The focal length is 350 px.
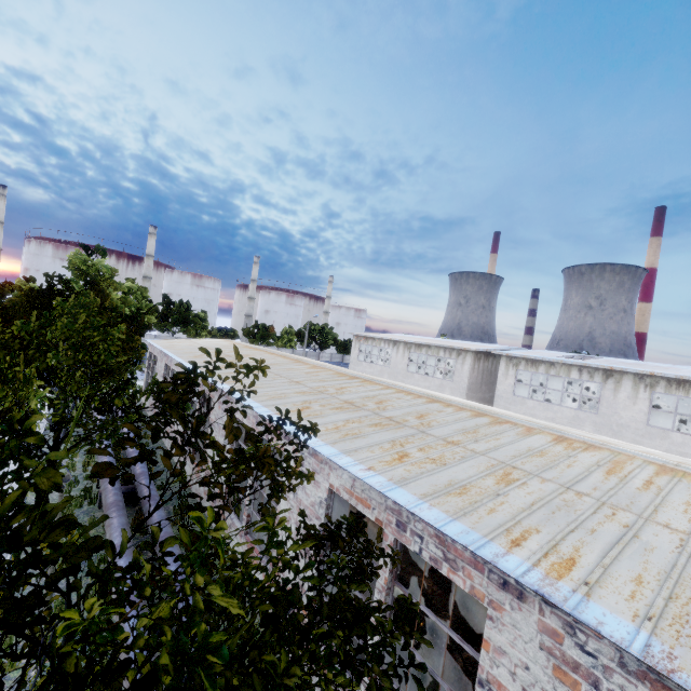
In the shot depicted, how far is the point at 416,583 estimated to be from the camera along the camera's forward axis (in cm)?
1099

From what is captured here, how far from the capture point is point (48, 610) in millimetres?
3953

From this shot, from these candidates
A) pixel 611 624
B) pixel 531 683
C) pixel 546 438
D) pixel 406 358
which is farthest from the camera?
pixel 406 358

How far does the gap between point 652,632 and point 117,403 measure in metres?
11.2

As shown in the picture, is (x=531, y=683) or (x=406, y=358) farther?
(x=406, y=358)

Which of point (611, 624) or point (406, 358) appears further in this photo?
point (406, 358)

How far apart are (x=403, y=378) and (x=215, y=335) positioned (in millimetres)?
37560

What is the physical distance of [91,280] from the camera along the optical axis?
87.2 feet

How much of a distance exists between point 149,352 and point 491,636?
2835 centimetres

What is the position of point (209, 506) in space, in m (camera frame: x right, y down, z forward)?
(-0.74, 0.89, 1.90)

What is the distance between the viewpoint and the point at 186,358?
18.9 m

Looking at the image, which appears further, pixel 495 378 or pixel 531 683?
pixel 495 378

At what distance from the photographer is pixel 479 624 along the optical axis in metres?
9.71

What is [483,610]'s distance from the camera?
10266mm

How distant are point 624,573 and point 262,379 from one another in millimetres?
12486

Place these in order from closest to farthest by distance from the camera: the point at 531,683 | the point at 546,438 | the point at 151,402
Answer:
1. the point at 531,683
2. the point at 546,438
3. the point at 151,402

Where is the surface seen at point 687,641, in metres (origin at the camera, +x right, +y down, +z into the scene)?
(3.33, 2.89, 3.37)

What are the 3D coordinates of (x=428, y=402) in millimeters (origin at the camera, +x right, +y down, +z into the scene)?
(2906, 1994, 12156)

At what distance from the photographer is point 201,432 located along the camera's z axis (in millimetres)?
2996

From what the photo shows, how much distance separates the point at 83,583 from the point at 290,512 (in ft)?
20.1

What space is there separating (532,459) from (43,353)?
500 inches

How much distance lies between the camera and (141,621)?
2.00 m

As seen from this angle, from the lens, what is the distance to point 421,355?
50.7m
